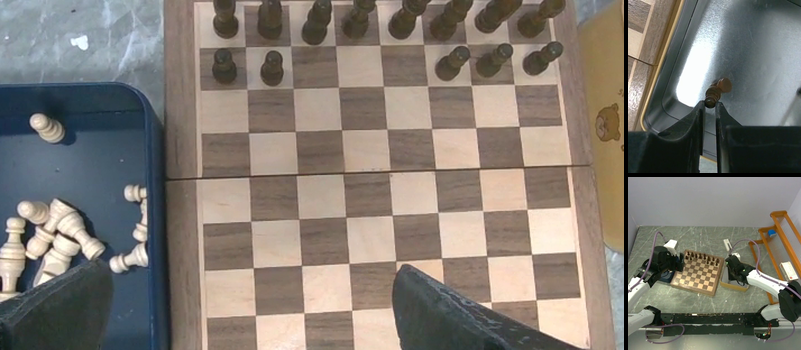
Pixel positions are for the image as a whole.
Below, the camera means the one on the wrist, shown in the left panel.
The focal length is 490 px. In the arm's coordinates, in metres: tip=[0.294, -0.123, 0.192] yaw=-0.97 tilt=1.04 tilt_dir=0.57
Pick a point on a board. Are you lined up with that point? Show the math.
Board: at (379, 178)
Spot straight below the gripper: (246, 279)
Gap right in the picture ≈ 0.086 m
Gap up in the picture ≈ 0.067 m
Picture right, in the arm's axes = (cos(yaw), sin(yaw)) = (cos(-0.97), sin(-0.97)) = (0.565, -0.825)
Picture up, in the arm's axes = (-sin(yaw), cos(yaw)) = (0.825, 0.565)
Move = gap right × picture right + gap up × picture up = 0.086 × (0.565, -0.825) + 0.067 × (0.825, 0.565) = (0.104, -0.033) m
Target = tip + move = (0.294, -0.123) + (0.104, -0.033) = (0.398, -0.156) m
Distance to move = √(0.104² + (-0.033)²) = 0.109 m
Lined up (within 0.02 m)? 0.109 ≥ 0.02, so no
